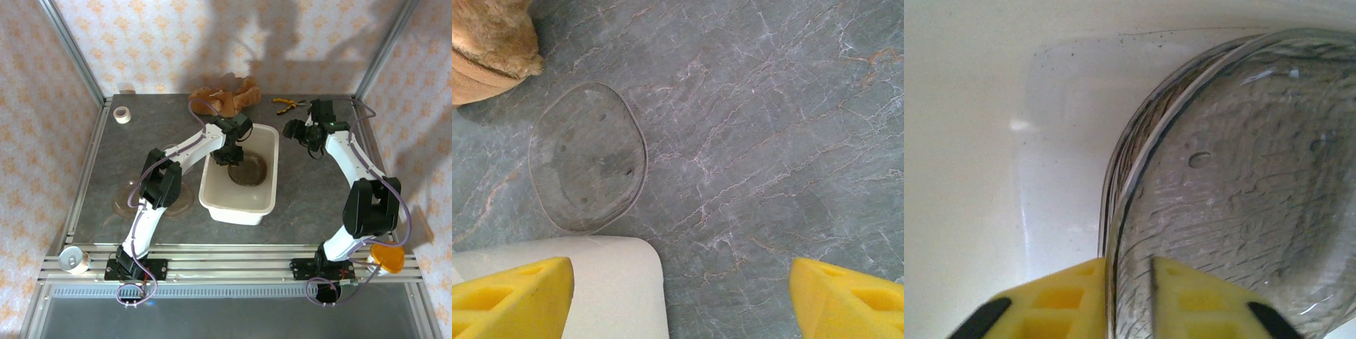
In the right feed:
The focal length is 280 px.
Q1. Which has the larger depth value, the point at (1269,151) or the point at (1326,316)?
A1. The point at (1326,316)

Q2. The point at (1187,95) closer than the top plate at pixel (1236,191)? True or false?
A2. True

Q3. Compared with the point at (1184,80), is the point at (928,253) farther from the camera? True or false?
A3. True

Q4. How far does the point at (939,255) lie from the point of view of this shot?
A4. 144 mm

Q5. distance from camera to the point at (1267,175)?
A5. 132 mm

